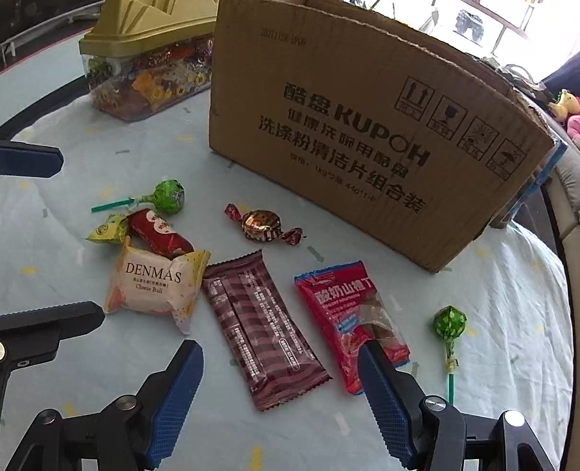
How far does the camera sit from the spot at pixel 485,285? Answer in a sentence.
The spot at pixel 485,285 sits 23.2 centimetres from the camera.
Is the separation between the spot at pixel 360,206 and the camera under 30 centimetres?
yes
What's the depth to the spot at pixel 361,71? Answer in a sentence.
Along the camera's viewing axis, the spot at pixel 361,71 is 14.8 centimetres out.
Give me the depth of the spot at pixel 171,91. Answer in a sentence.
The spot at pixel 171,91 appears at a camera distance of 29.2 centimetres.
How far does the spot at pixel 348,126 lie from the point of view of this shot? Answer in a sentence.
From the viewpoint of this photo, the spot at pixel 348,126 is 17.9 centimetres away.
